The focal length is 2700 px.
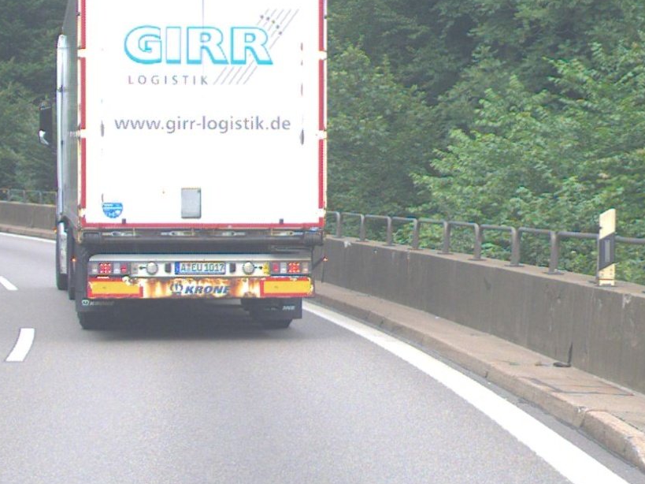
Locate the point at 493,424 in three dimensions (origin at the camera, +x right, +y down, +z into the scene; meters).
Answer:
(1.16, 1.23, 18.28)

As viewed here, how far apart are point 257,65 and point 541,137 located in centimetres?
2725

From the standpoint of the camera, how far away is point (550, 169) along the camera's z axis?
5125 centimetres

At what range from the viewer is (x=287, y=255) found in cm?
2725

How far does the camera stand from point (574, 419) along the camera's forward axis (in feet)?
61.1

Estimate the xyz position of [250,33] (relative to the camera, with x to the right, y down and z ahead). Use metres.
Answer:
(-0.71, -2.06, 26.90)

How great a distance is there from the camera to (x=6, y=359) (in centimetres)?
2517

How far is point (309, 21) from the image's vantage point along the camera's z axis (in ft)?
88.4

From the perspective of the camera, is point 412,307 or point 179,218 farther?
point 412,307

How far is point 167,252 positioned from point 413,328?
3740 millimetres

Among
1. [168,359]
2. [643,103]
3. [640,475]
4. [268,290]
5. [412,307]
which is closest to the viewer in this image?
[640,475]

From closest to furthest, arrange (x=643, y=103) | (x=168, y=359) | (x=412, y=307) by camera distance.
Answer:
(x=168, y=359) → (x=412, y=307) → (x=643, y=103)

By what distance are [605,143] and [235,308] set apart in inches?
1002

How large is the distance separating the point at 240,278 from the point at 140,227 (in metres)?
1.15

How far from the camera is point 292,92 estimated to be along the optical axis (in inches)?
1061

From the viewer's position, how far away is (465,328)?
28668 mm

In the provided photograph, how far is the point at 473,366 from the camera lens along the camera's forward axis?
79.0 ft

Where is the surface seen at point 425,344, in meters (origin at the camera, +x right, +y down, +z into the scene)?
(1.05, 1.03, 27.36)

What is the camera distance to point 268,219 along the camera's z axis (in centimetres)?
2697

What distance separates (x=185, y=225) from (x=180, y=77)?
1466mm

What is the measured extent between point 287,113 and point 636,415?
1017 centimetres

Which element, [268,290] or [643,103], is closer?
[268,290]
